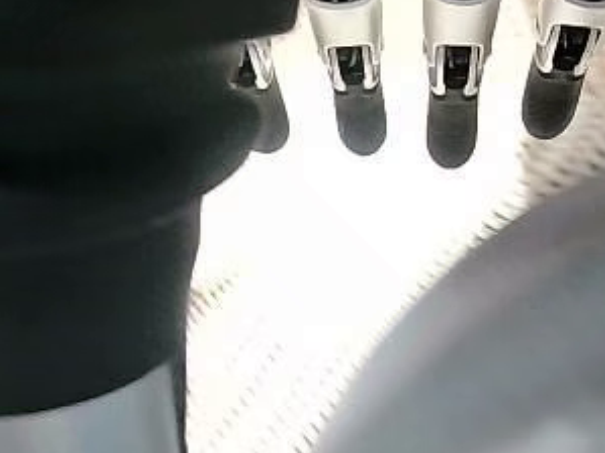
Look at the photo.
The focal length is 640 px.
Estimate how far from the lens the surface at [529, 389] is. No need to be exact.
I'd estimate 5 in.
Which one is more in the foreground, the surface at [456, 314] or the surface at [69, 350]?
Looks like the surface at [69, 350].
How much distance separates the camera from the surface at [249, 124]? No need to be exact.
Close to 3 in.
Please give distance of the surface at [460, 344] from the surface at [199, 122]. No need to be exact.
About 4 in apart.
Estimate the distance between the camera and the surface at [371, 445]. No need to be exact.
I'd say 6 in.
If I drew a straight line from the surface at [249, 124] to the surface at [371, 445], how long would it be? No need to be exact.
That's roughly 4 in.
